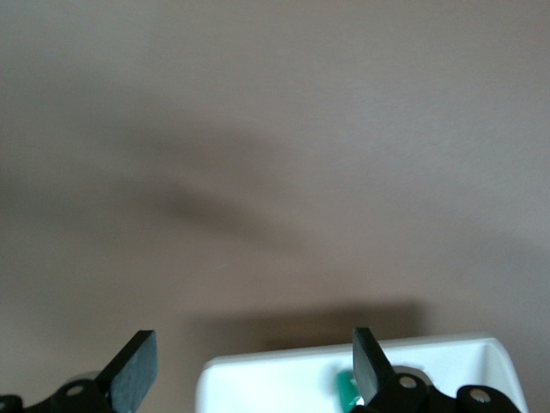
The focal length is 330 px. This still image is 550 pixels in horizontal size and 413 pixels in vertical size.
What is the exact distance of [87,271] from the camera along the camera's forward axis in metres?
0.352

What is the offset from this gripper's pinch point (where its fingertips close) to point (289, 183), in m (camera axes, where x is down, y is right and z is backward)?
(-0.088, 0.022, -0.165)

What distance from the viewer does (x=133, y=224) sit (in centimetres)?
33.9

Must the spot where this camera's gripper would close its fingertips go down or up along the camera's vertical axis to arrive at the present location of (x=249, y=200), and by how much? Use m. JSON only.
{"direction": "up", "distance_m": 0.072}

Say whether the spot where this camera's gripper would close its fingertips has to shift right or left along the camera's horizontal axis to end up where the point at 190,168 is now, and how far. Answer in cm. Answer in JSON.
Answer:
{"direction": "left", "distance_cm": 7.5}

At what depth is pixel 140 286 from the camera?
0.357 m

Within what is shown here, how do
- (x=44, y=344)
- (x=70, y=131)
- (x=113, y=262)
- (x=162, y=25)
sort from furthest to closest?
(x=44, y=344), (x=113, y=262), (x=70, y=131), (x=162, y=25)

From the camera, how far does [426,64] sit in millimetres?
301

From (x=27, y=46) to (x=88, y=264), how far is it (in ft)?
0.697

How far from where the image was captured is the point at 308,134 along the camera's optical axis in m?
0.317

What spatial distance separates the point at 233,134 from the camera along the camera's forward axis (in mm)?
317

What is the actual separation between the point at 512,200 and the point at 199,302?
1.120ft

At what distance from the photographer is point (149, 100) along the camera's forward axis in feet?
1.014

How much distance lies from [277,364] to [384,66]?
0.287 meters

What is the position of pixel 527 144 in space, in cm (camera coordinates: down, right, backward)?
(-6.3, 24.2, -32.0)

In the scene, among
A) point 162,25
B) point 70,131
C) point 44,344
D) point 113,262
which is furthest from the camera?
point 44,344

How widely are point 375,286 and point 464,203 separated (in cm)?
12.3

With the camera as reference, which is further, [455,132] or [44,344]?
[44,344]

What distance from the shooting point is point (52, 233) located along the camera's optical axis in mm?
342

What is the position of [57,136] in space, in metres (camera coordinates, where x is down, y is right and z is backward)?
(-0.071, -0.212, -0.317)

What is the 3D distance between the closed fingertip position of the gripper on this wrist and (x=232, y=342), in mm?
231

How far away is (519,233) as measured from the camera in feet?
1.123

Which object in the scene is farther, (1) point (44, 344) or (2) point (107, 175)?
(1) point (44, 344)

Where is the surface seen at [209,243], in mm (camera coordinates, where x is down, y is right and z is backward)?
(34, -71, -345)

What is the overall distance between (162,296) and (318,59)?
28.7 centimetres

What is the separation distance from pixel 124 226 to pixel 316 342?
0.244 metres
